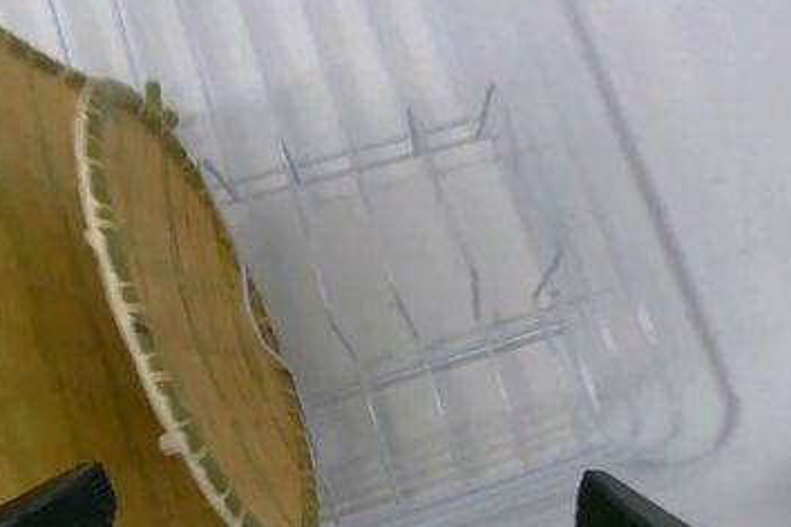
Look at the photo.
Q1. If the photo were flipped vertically, which side would the round woven plate seen at [182, 293] be on, right or left?
A1. Left.

Q2. If the image were flipped top to bottom before planning, on which side, right or left, would the round woven plate seen at [182, 293] appear?
A2. Left.

